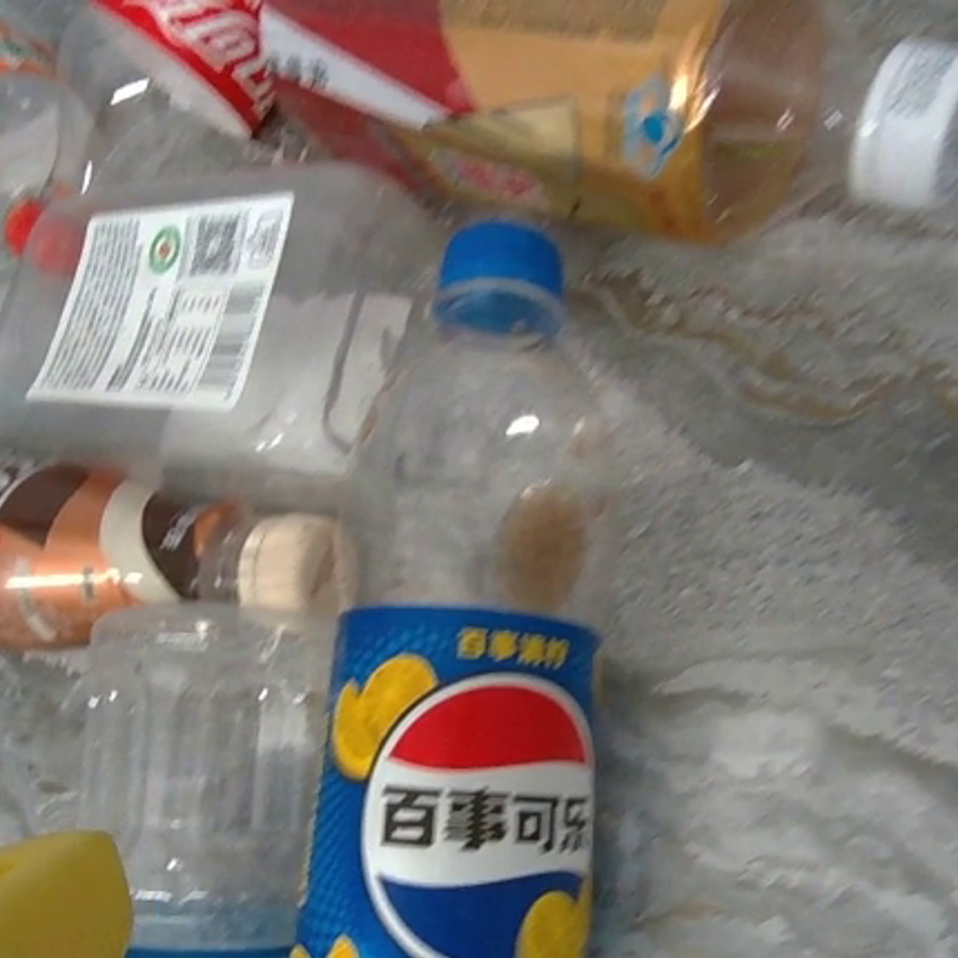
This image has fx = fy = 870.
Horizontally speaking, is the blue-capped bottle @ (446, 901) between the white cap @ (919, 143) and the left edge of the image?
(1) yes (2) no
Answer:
(1) yes
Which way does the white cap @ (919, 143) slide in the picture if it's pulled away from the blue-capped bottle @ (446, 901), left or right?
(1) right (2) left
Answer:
(1) right
